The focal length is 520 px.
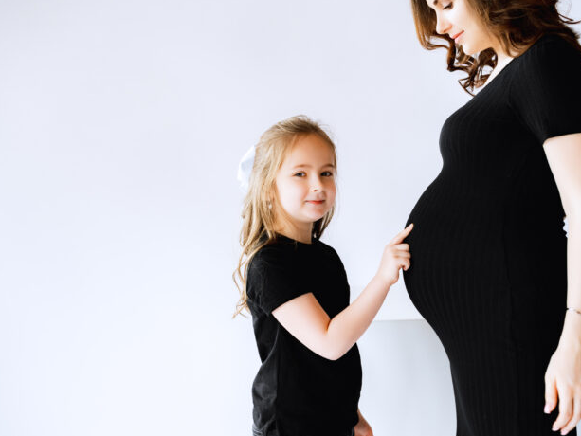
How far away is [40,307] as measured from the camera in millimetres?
1933

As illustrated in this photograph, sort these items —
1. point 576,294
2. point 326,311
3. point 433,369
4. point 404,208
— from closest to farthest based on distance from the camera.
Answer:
point 576,294
point 326,311
point 433,369
point 404,208

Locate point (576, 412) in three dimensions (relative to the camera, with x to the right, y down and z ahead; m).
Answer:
(0.40, 0.27, 0.71)

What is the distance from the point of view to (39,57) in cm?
197

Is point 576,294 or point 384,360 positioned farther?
point 384,360

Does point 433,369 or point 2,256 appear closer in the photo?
point 433,369

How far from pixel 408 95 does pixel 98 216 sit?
4.05ft

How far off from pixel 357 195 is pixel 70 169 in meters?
1.07

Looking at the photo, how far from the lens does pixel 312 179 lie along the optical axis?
1.07 m

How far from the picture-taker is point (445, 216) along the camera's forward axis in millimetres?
880

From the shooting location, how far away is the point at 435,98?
1.88m

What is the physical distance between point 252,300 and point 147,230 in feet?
3.18

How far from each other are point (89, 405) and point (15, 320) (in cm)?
41

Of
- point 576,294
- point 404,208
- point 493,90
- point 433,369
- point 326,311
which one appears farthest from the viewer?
point 404,208

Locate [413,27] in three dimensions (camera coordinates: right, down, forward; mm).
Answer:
(457, -704, 1894)

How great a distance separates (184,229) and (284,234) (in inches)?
34.9

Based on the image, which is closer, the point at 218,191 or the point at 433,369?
the point at 433,369

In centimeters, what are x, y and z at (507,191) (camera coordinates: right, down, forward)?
(34, -4, 80)

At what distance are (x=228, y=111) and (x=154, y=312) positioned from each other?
788mm

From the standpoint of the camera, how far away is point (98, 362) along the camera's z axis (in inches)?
75.5

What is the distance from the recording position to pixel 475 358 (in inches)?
32.7

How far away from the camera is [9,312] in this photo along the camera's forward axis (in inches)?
75.9

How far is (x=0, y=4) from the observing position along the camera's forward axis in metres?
1.97
